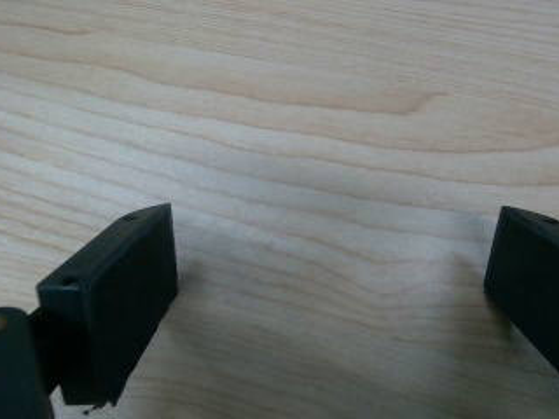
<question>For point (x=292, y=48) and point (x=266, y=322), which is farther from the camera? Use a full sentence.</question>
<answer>Of point (x=292, y=48) and point (x=266, y=322), the more remote from the camera is point (x=292, y=48).</answer>
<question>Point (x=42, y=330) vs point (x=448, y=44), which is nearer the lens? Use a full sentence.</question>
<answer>Of the two, point (x=42, y=330) and point (x=448, y=44), the one nearest the camera is point (x=42, y=330).</answer>
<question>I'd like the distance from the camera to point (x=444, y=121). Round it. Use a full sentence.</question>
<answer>From the lens, point (x=444, y=121) is about 12 centimetres away.</answer>
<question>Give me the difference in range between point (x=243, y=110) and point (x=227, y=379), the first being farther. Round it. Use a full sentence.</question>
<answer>Behind point (x=227, y=379), at a greater camera distance, sits point (x=243, y=110), by 4 centimetres.</answer>
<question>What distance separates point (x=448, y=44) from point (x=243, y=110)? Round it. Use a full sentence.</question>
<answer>The distance from point (x=448, y=44) to point (x=243, y=110) is 8 centimetres.</answer>
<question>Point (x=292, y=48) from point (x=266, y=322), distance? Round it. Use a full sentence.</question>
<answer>The distance of point (x=292, y=48) from point (x=266, y=322) is about 10 centimetres.</answer>
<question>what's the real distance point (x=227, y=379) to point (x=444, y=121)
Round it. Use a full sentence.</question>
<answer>The distance of point (x=227, y=379) from point (x=444, y=121) is about 10 centimetres.</answer>
